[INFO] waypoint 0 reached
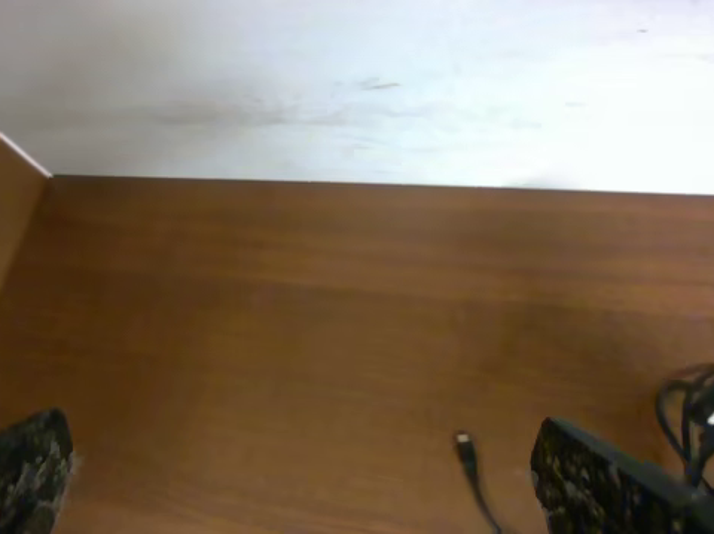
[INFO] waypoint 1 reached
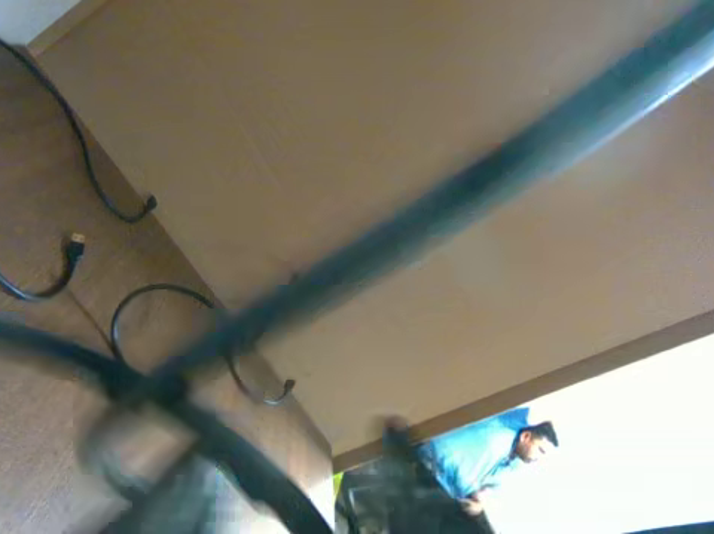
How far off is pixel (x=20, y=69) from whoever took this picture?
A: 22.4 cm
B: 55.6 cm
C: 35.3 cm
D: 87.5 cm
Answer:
B
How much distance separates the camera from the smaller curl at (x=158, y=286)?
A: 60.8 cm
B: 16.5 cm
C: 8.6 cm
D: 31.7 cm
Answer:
A
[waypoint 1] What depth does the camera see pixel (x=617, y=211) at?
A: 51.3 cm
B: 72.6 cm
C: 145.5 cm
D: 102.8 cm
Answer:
B
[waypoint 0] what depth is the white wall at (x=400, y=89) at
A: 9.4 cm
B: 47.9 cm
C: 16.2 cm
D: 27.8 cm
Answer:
B
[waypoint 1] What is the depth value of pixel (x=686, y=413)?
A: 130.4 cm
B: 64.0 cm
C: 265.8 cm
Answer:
C
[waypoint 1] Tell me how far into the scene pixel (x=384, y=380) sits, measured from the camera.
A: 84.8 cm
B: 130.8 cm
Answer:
A
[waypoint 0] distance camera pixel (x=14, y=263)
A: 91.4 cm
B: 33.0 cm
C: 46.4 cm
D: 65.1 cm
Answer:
D
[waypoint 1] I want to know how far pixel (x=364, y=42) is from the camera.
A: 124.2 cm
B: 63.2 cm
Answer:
B
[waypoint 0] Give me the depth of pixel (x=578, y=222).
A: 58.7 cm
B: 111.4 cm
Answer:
A
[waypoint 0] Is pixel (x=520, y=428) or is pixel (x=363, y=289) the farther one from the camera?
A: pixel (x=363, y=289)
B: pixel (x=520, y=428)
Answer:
A
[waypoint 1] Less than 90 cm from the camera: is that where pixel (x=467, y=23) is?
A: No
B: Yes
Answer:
B
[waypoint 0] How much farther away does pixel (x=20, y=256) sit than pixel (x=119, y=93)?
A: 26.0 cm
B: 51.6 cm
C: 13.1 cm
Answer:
C
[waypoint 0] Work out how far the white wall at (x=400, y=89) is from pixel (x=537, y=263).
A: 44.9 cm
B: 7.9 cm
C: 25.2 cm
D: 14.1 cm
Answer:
C
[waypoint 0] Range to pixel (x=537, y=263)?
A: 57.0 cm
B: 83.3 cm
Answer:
A
